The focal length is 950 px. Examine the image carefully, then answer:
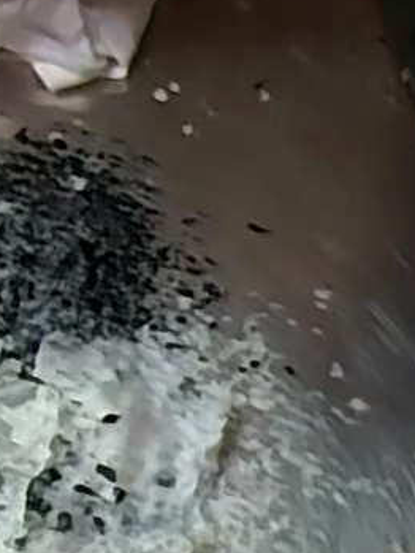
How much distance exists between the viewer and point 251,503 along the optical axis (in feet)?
0.73

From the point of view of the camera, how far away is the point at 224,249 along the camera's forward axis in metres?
0.26

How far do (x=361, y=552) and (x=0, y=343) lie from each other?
0.338 feet

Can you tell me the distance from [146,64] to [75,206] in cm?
5.7

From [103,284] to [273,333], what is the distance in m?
0.05

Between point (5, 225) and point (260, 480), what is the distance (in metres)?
0.09

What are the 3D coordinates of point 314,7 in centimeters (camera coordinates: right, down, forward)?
(3.3, -8.3, 31.0)

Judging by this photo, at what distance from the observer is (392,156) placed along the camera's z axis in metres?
0.28

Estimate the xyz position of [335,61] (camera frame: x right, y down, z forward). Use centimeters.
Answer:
(3.9, -6.4, 29.9)

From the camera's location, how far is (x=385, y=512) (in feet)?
0.73

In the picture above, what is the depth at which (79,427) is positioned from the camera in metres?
0.21

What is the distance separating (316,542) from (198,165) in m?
0.11

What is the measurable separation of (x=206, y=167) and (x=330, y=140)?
0.125 feet

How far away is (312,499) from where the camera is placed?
0.23 m

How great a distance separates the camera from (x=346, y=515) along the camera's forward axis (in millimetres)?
223

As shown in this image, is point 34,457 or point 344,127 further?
point 344,127

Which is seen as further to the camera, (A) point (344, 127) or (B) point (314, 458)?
(A) point (344, 127)

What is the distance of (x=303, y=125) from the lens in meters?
0.29

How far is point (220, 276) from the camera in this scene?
10.09 inches

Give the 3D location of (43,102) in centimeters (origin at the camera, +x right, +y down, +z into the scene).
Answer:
(-4.8, -5.0, 28.6)
